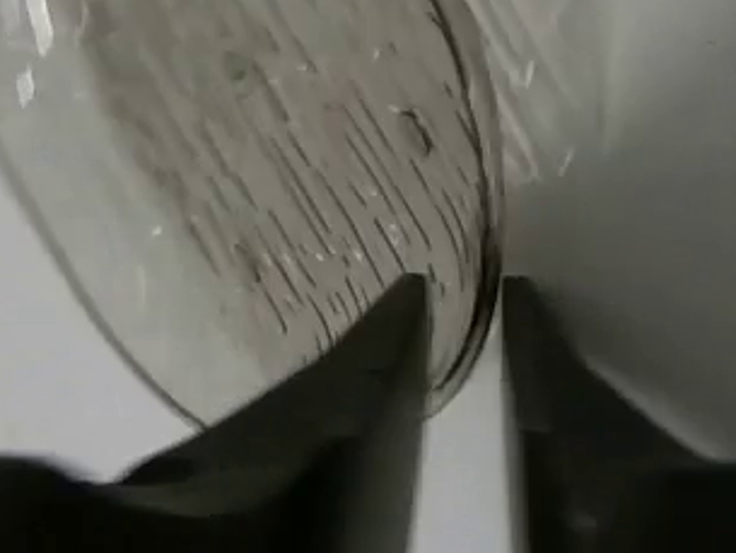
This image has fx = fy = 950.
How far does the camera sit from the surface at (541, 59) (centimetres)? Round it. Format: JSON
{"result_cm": 13}

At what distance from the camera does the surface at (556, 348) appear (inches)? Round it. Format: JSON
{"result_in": 4}

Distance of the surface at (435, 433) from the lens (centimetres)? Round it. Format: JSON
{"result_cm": 18}

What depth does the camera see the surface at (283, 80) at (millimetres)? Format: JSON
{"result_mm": 173}

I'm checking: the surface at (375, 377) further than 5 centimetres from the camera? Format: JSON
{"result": true}

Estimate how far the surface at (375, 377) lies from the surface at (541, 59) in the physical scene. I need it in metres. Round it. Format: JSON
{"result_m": 0.05}

